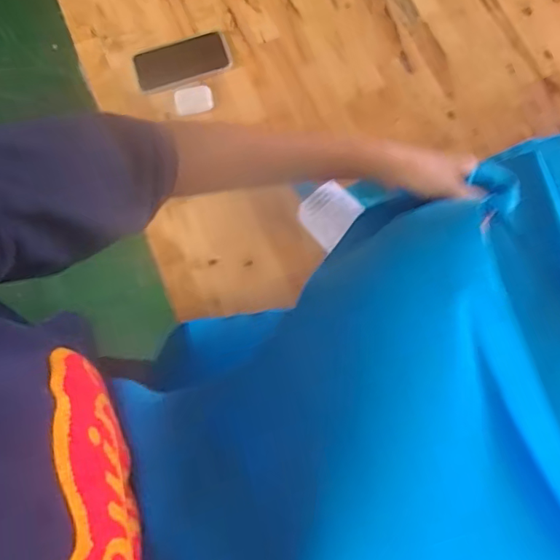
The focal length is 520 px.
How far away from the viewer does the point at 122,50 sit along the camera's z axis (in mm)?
795

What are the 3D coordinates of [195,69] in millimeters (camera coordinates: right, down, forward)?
(-129, -325, 775)

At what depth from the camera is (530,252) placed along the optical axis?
0.62m

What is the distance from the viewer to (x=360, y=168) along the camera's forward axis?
1.664 ft

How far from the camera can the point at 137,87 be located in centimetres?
79.1

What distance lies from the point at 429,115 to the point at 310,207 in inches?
9.22

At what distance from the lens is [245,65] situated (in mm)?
773

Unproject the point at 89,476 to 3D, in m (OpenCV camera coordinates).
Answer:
(-0.110, 0.111, 0.340)

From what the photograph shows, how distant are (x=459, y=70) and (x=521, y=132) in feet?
0.44

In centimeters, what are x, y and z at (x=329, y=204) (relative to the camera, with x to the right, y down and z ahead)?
(7.0, -10.8, 72.0)

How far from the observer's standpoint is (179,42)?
0.79m

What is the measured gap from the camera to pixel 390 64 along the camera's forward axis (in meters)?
0.77

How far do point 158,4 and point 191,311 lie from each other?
19.06 inches

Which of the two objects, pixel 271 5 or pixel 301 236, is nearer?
pixel 301 236

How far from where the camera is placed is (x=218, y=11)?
0.79 metres

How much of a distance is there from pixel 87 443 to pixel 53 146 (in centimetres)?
19.1

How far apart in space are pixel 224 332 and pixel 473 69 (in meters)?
0.54

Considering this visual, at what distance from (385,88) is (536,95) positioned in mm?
232

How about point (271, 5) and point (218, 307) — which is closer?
point (218, 307)

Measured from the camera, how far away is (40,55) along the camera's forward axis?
5.672 ft
